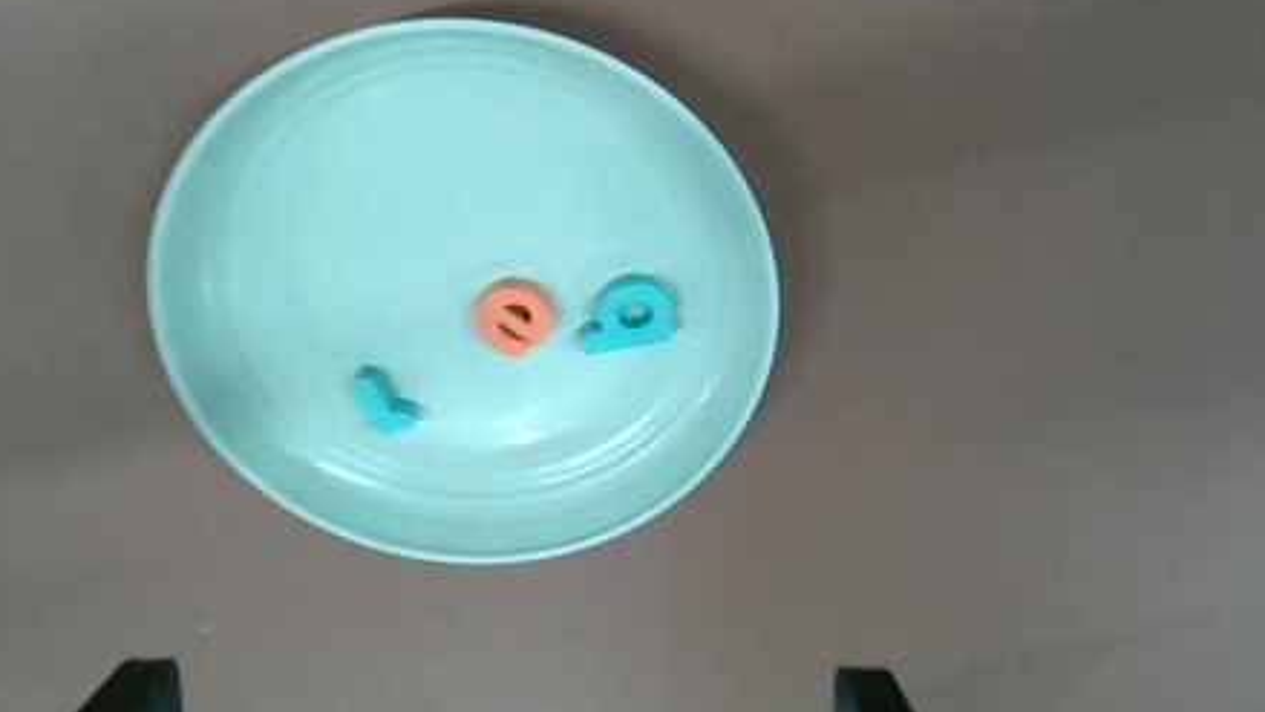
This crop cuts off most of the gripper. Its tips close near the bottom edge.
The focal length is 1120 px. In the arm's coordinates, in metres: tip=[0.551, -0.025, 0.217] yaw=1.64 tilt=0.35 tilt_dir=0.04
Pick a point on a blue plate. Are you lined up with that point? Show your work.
Blue plate: pixel (407, 165)
Going straight down, the gripper lands at: (555, 175)
Gap right in the image ≈ -0.046 m
Gap up in the image ≈ 0.004 m
Image right, in the arm's axes = (cos(yaw), sin(yaw)) = (cos(1.64), sin(1.64)) = (-0.069, 0.998)
Image up, in the arm's axes = (-sin(yaw), cos(yaw)) = (-0.998, -0.069)
Move = gap right · image right + gap up · image up = -0.046 · (-0.069, 0.998) + 0.004 · (-0.998, -0.069) = (-0.001, -0.046) m
Target = tip + move = (0.551, -0.025) + (-0.001, -0.046) = (0.550, -0.071) m
Distance to move = √((-0.001)² + (-0.046)²) = 0.046 m
Lined up (within 0.02 m)? 0.046 ≥ 0.02, so no
